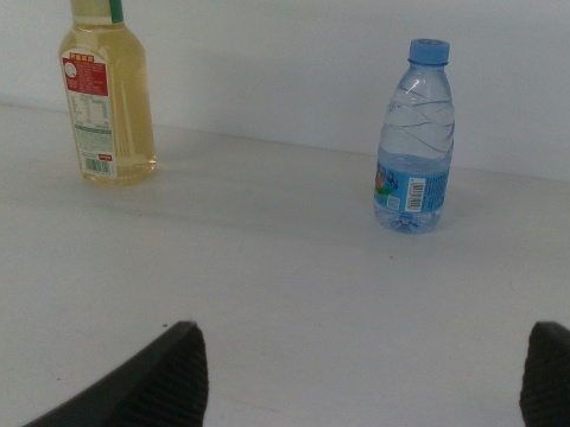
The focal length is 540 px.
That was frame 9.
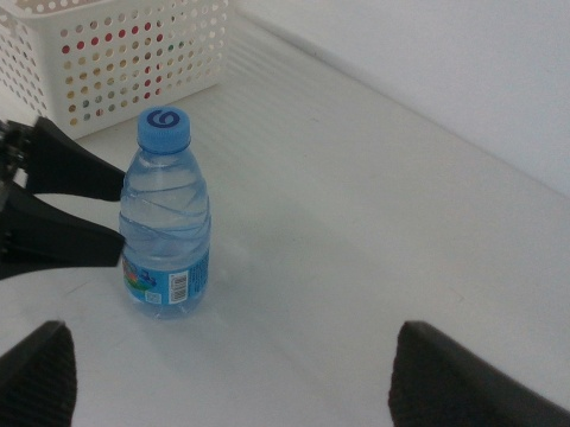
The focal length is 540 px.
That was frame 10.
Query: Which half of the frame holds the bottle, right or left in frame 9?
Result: right
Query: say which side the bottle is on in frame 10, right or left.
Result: left
